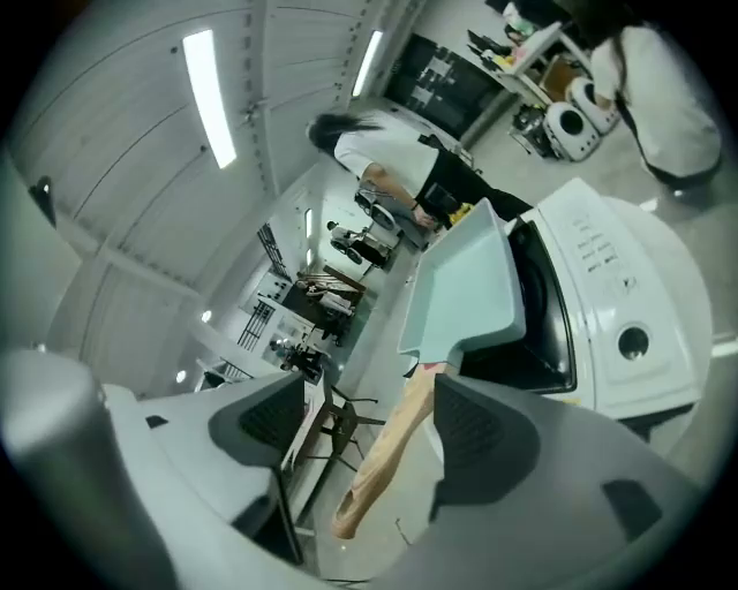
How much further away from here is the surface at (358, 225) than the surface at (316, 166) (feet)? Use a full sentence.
Seen from the camera, the surface at (358, 225) lies further off than the surface at (316, 166) by about 3ft.
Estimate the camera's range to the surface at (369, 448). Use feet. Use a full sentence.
In camera coordinates, the surface at (369, 448) has a depth of 4ft.
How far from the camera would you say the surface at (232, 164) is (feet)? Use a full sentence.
The surface at (232, 164) appears at a camera distance of 5ft.
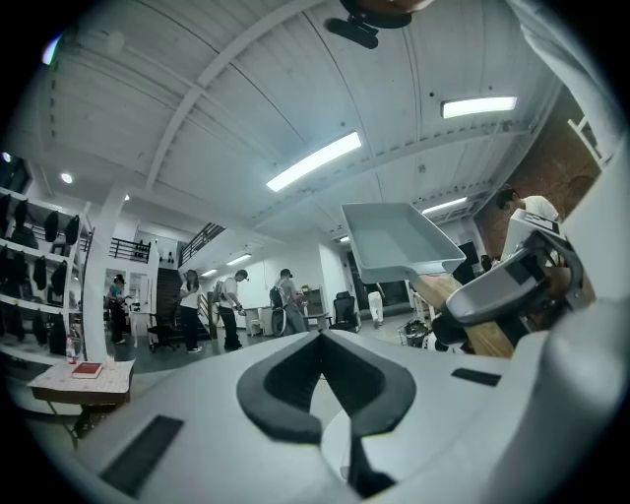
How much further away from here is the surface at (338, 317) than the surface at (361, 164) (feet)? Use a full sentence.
Seen from the camera, the surface at (338, 317) lies further off than the surface at (361, 164) by about 4ft.
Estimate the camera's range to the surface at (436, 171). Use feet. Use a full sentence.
In camera coordinates, the surface at (436, 171) has a depth of 7ft.
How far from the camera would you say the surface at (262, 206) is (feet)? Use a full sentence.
The surface at (262, 206) appears at a camera distance of 8ft.
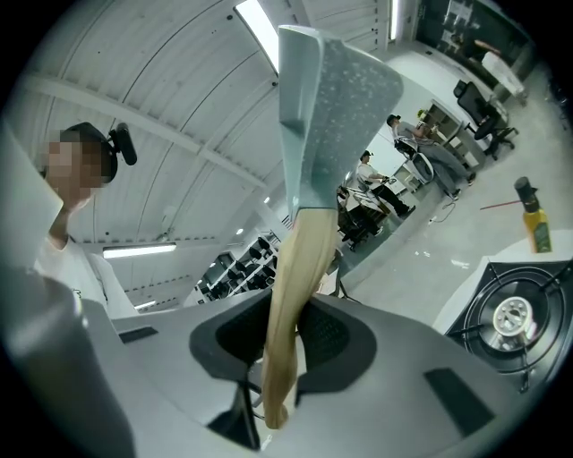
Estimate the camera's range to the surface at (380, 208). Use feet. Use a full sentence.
In camera coordinates, the surface at (380, 208) has a depth of 12ft.
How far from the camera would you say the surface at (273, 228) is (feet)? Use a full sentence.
The surface at (273, 228) appears at a camera distance of 9ft.
